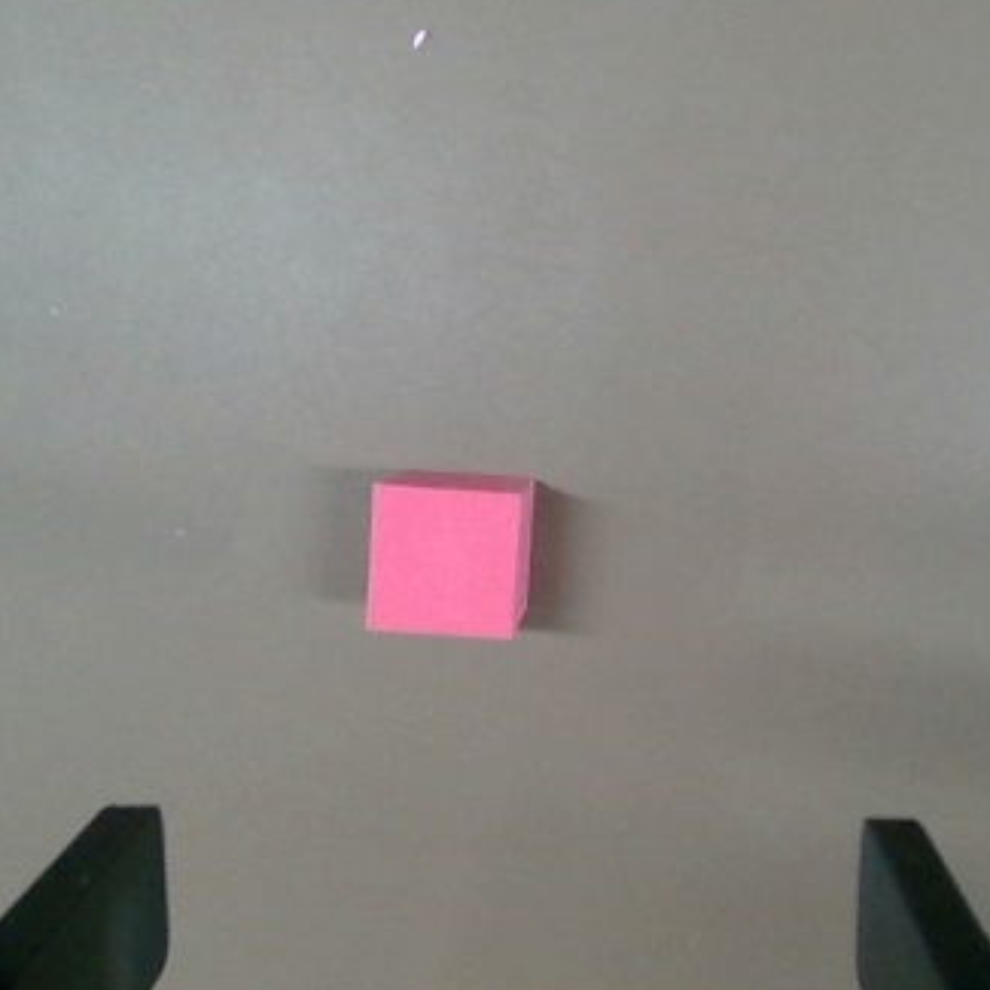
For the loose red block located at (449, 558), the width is 6 centimetres.
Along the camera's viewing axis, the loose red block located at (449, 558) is 47 centimetres out.
